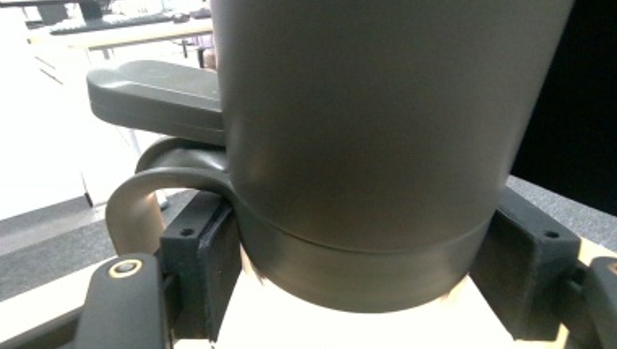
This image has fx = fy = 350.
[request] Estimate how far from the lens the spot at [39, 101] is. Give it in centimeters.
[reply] Close to 150.0 centimeters.
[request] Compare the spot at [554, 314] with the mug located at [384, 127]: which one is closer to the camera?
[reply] The mug located at [384, 127] sits closer.
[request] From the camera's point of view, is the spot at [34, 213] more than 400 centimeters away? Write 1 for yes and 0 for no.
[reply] 0
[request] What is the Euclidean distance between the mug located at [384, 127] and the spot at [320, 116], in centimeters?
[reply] About 1.0 centimeters.
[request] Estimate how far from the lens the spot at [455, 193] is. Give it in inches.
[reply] 2.4 inches from the camera.
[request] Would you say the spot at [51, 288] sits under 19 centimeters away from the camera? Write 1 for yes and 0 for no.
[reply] 0
